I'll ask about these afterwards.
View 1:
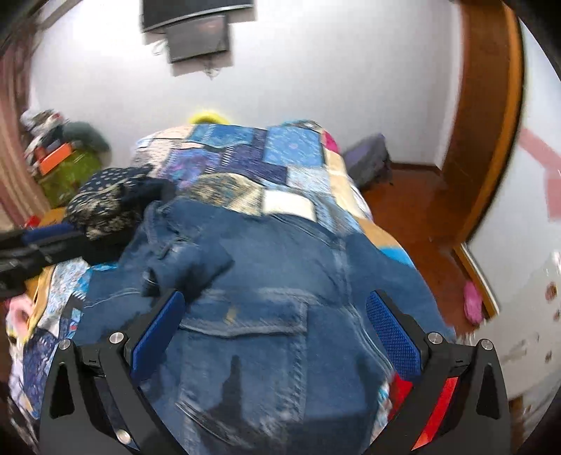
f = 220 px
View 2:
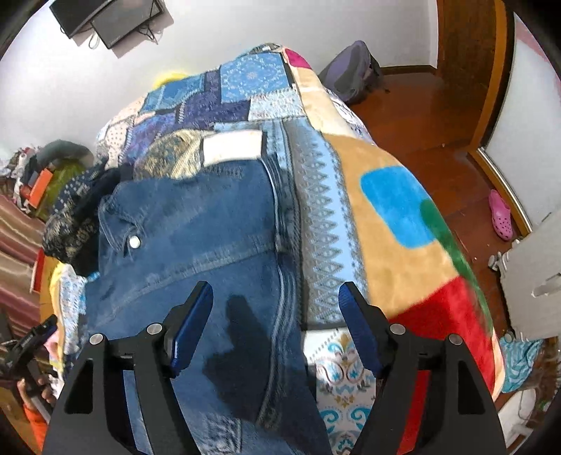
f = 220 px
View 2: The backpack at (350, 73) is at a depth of 95.3 centimeters.
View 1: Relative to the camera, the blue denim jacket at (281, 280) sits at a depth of 25.0 centimeters.
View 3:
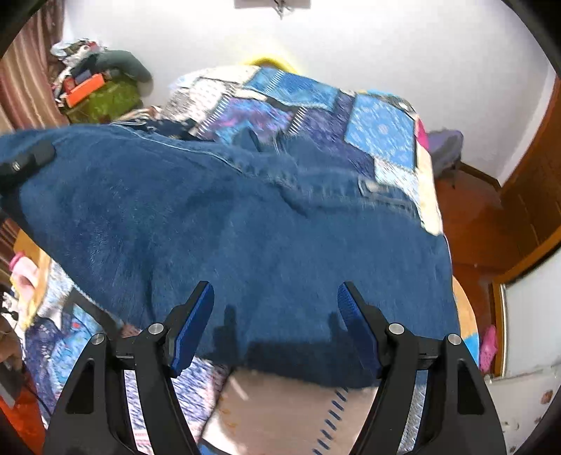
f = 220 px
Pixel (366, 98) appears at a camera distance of 47.2 centimeters.
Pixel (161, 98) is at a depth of 123.0 centimeters.
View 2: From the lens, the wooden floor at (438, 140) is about 83.6 centimeters away.
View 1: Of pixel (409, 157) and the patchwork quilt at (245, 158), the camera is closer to the patchwork quilt at (245, 158).
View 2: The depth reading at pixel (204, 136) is 30.1 centimeters.
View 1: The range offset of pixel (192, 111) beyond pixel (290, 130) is 51.7 centimeters.
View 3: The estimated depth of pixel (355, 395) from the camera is 14.1 centimeters.
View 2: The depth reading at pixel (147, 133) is 48.3 centimeters.
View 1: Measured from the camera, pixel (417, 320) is 20.8 centimeters away.
